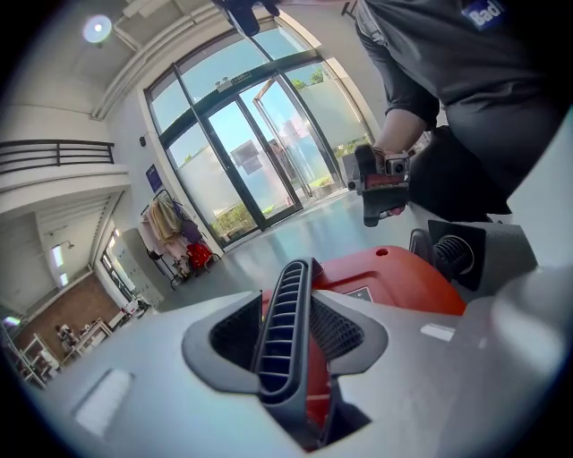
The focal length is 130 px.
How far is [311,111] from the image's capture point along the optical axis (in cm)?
190.0

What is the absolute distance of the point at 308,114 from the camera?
1892 millimetres

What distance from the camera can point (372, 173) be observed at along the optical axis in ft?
0.78

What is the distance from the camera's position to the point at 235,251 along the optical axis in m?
2.16

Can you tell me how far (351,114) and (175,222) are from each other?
3464 millimetres

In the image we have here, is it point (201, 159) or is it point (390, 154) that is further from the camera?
point (201, 159)

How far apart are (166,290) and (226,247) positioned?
1634 mm

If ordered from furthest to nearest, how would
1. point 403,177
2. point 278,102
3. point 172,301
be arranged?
point 278,102 > point 172,301 > point 403,177

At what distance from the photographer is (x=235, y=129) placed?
6.412ft

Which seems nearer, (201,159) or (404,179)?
(404,179)

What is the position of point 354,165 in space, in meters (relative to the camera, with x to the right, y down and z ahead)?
(0.155, -0.136, 0.276)

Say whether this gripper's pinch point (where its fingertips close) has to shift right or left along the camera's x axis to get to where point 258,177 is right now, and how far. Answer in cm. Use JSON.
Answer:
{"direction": "left", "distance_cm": 47.9}

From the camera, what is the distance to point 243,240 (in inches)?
96.50

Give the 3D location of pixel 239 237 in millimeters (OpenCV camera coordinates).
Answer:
(-883, 228, 2497)

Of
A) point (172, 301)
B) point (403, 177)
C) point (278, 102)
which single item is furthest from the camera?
point (278, 102)

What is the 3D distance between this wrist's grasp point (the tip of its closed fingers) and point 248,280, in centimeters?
120.4

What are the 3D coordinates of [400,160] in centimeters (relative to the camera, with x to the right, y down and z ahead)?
(22.5, -12.8, 20.4)

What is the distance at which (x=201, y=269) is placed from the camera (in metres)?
2.00

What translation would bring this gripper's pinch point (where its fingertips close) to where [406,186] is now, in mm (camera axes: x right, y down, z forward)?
(232, -132, 103)

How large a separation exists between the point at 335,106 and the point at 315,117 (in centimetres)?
47.1

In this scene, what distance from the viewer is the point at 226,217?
241.4cm

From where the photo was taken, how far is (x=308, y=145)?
2093 millimetres

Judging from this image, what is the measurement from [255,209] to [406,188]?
228.3 centimetres

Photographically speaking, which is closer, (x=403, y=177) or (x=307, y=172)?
(x=403, y=177)

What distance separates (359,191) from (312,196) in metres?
2.12

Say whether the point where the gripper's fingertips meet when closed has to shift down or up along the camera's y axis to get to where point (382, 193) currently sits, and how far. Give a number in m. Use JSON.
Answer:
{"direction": "up", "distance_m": 0.119}

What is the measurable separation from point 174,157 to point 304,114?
101.36 inches
